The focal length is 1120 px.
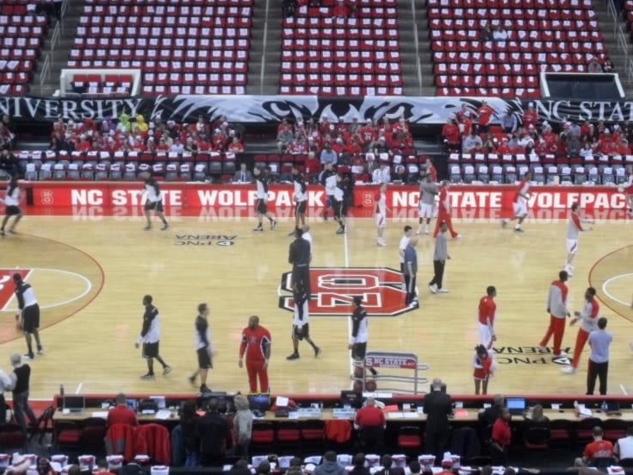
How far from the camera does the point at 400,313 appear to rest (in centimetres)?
2107

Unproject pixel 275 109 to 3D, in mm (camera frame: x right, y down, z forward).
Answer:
(-1176, -3633, 32143)

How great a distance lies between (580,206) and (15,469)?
19.2 metres

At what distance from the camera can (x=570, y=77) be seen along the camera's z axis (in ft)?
111

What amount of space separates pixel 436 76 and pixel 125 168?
10.3 metres

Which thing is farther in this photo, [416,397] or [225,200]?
[225,200]

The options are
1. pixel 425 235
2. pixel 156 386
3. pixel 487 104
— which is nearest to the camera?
pixel 156 386

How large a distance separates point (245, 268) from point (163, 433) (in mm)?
8932

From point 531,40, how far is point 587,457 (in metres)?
23.8

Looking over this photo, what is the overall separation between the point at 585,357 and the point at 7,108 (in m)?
19.4

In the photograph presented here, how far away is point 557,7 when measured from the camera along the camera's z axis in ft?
122

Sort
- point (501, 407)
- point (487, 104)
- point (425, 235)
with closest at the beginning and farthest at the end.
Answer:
point (501, 407) → point (425, 235) → point (487, 104)

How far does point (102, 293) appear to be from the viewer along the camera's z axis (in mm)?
22154

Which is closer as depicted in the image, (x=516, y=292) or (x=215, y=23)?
(x=516, y=292)

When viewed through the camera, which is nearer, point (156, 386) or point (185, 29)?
point (156, 386)

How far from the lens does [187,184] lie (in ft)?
95.2

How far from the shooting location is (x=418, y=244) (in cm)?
2564

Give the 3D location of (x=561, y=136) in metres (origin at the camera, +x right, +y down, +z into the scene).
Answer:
(6.82, -2.81, 31.25)

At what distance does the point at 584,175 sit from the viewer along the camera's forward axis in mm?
29686

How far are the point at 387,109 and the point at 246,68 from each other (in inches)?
215

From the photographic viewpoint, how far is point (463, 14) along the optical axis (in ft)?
121

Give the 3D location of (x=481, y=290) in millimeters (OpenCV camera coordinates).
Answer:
(3282, 1059, 22208)

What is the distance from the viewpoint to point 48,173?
2961 centimetres
